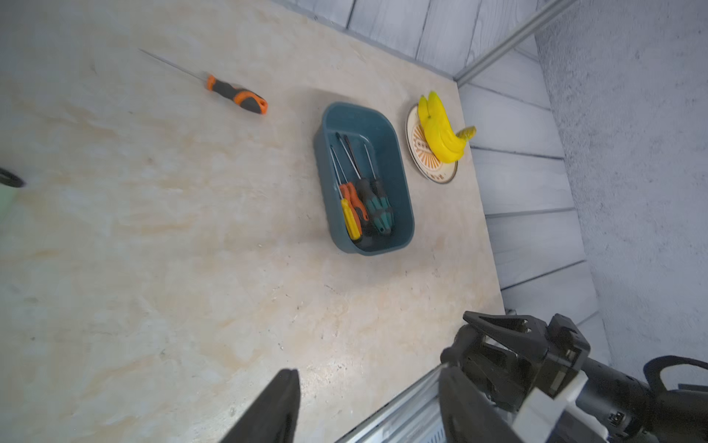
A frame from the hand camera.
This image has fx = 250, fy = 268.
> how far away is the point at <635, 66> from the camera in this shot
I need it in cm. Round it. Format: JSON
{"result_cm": 55}
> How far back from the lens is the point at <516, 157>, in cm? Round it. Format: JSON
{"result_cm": 73}
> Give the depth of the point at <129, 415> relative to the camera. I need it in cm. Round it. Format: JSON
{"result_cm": 26}
